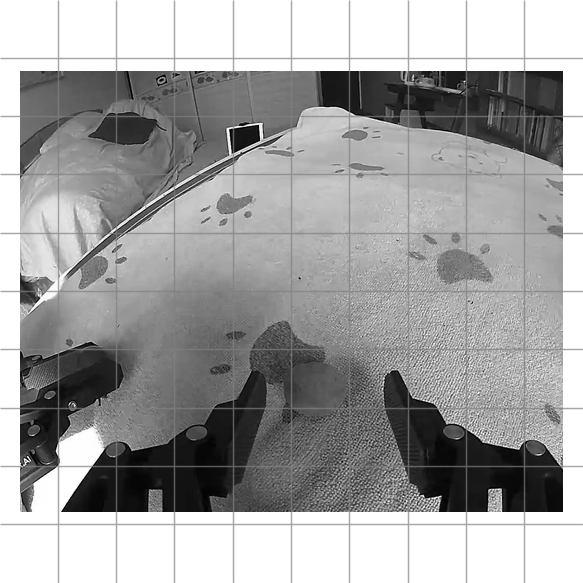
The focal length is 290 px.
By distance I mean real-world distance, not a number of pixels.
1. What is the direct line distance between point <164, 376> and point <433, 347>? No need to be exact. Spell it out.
Sixteen centimetres.
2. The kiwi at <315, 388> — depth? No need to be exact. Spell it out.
Twelve centimetres.
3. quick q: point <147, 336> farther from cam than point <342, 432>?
Yes.
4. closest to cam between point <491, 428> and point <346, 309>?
Point <491, 428>.
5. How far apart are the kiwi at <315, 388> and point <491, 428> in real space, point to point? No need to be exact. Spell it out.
Nine centimetres.
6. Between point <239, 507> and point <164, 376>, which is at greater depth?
Point <164, 376>.
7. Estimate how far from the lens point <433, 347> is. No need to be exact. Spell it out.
Fifteen centimetres.
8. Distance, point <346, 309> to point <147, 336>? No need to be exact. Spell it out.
Fourteen centimetres.
